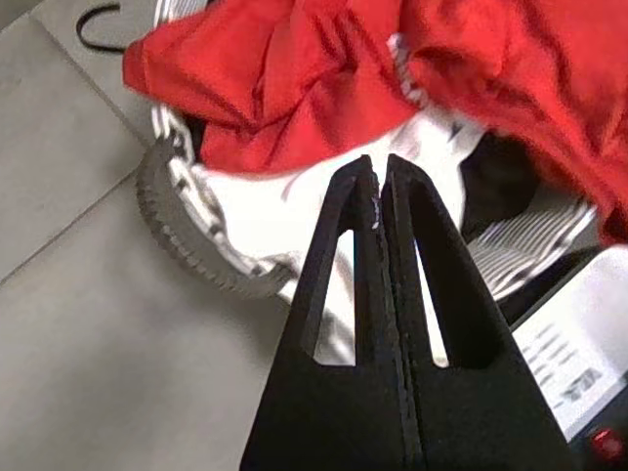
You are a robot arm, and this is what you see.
[request] Depth order question: does the garment @ column 479, row 28 come after the spot at pixel column 625, row 370 going away from the camera? (yes/no)
[reply] No
[request] is the spot at pixel column 430, row 90 behind the spot at pixel column 624, row 359 depth-wise
(yes/no)
[reply] No
[request] Say how much deeper the spot at pixel column 520, row 166 sits than the spot at pixel column 592, row 65. Use mm. Digits only.
[reply] 87
[request] What's the camera depth reading for the spot at pixel column 413, row 4 in mm? Digits only.
[reply] 416
[request] what is distance of the spot at pixel column 534, row 92 to the camera
Use mm. Digits only.
[reply] 422
